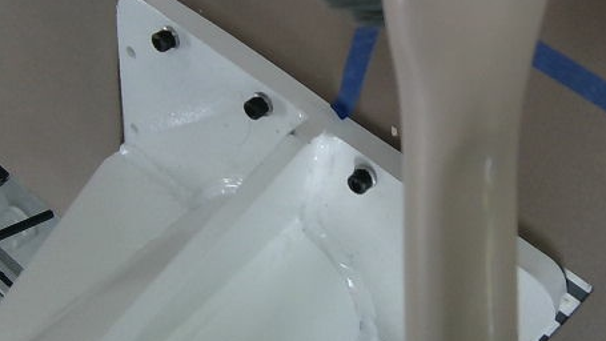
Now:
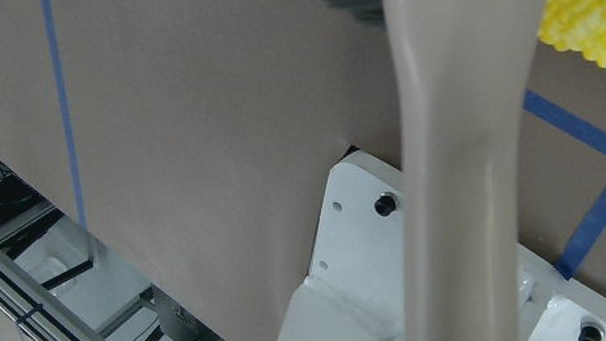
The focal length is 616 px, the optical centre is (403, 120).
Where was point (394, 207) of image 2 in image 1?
[176, 43]
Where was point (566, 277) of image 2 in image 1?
[342, 116]
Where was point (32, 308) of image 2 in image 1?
out of view
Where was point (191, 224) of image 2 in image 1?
[31, 101]
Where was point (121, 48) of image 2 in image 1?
out of view
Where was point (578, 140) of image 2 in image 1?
out of view
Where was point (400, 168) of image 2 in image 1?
[186, 2]
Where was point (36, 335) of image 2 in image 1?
out of view
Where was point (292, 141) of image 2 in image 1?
out of view
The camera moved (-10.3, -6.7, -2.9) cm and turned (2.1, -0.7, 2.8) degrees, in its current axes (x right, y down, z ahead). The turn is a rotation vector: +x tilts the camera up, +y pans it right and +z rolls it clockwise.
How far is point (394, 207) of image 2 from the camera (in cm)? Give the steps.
In image 1: (176, 43)
Lens distortion: small
With the camera's turn undone = (176, 43) rotated by (-2.1, 0.7, -2.8) degrees = (182, 77)
Parallax in x = 182 − 394 = -212 px
Pixels from centre = 182 − 403 = -221 px
Depth = (focal length × move right − pixels from centre × move ahead) ÷ parallax = (616 × (-10.3) − (-221) × (-2.9)) ÷ (-212) = (-6344.8 − 640.9) ÷ (-212) = -6985.7 ÷ (-212) = 33.0 cm
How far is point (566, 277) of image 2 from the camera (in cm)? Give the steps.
In image 1: (342, 116)
Lens distortion: small
With the camera's turn undone = (342, 116) rotated by (-2.1, 0.7, -2.8) degrees = (350, 141)
Parallax in x = 350 − 566 = -216 px
Pixels from centre = 350 − 403 = -53 px
Depth = (focal length × move right − pixels from centre × move ahead) ÷ parallax = (616 × (-10.3) − (-53) × (-2.9)) ÷ (-216) = (-6344.8 − 153.7) ÷ (-216) = -6498.5 ÷ (-216) = 30.1 cm
